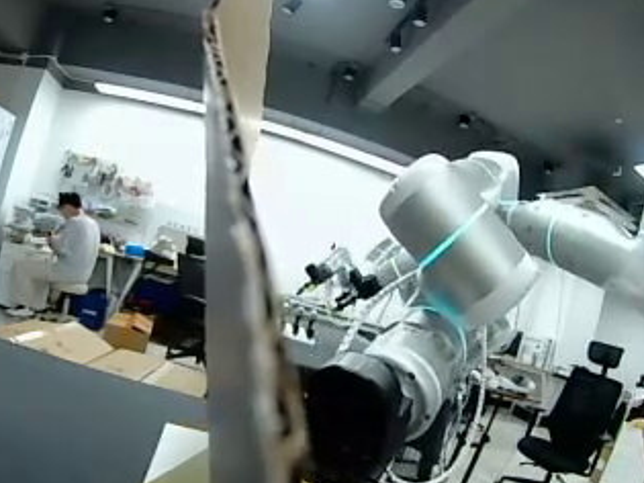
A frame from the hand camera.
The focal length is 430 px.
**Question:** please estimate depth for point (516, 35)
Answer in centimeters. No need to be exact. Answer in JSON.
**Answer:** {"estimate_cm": 310}

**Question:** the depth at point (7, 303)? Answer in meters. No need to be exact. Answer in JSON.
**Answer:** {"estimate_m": 3.09}

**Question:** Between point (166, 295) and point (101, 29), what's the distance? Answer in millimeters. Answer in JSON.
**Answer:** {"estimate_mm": 3232}

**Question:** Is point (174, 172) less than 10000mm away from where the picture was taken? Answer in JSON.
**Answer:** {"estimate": true}

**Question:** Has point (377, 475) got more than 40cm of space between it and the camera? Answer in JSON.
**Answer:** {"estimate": false}

